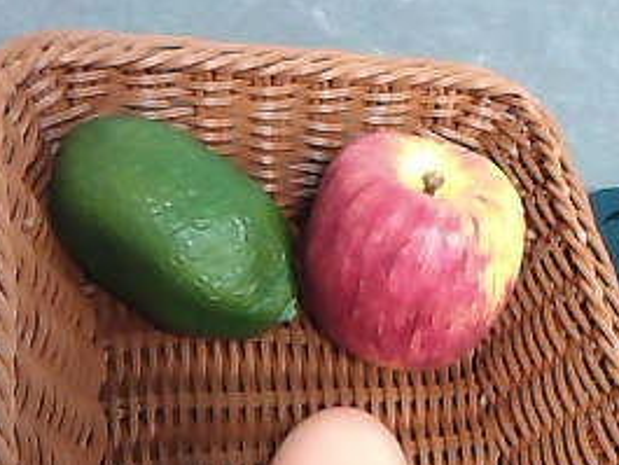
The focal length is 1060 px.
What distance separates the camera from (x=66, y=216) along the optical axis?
1.112 feet

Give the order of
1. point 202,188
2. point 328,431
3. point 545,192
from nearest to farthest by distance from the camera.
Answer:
point 328,431, point 202,188, point 545,192

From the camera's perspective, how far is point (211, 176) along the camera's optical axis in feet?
1.10

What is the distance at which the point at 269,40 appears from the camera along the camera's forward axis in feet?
1.56

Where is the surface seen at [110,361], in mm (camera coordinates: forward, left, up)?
(354, 64, -42)

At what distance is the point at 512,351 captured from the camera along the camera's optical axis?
1.202ft

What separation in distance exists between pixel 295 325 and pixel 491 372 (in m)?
0.07

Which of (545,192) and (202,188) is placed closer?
(202,188)

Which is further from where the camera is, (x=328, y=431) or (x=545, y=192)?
(x=545, y=192)

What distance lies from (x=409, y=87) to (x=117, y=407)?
0.493ft

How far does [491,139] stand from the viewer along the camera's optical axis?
39.6 cm

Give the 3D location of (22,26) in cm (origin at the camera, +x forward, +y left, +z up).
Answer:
(44.9, 11.0, 7.9)

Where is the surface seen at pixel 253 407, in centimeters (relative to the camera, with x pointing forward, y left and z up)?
(35.1, 1.9, -5.8)

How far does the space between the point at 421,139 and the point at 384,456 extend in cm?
11.1

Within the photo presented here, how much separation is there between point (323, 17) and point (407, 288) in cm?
20.4

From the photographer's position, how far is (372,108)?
1.267ft

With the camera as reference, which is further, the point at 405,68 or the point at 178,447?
the point at 405,68

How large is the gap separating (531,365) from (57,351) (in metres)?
0.15

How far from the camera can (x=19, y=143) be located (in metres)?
0.34

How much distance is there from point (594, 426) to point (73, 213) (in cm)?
17.4

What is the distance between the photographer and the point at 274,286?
1.116 ft

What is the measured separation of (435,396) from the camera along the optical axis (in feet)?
1.20

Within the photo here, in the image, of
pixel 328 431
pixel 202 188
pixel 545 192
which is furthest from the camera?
pixel 545 192
